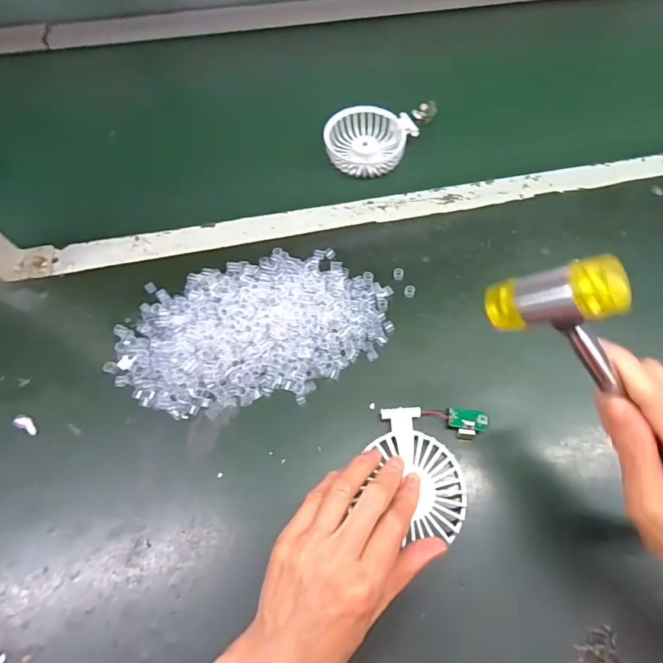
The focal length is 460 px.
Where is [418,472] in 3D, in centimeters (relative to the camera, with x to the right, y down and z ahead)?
(6.3, 9.7, 33.4)

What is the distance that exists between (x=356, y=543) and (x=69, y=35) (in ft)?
2.446

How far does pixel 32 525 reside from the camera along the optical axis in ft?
1.241

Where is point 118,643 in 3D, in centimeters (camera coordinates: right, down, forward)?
(-13.5, 19.9, 34.5)

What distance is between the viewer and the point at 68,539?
37.4 cm

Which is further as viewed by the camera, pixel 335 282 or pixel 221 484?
pixel 335 282

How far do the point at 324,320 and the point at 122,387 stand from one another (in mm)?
171

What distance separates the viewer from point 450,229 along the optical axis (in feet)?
1.473

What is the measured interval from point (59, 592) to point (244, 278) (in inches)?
10.12

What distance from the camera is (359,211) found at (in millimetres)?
475

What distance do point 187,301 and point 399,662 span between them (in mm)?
316

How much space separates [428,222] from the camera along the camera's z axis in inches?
18.01

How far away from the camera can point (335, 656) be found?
278 millimetres

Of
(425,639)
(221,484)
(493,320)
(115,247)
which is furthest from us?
(115,247)

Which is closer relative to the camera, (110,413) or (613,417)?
(613,417)

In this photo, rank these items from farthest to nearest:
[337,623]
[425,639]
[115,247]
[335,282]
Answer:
[115,247] → [335,282] → [425,639] → [337,623]

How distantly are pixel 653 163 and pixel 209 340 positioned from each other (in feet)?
1.684

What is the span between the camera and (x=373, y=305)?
41.7 cm

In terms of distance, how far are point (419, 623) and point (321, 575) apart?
0.106 m

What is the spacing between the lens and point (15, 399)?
0.413 meters

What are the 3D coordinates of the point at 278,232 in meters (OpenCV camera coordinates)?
(-0.051, -0.102, 0.467)

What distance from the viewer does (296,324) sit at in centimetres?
40.1
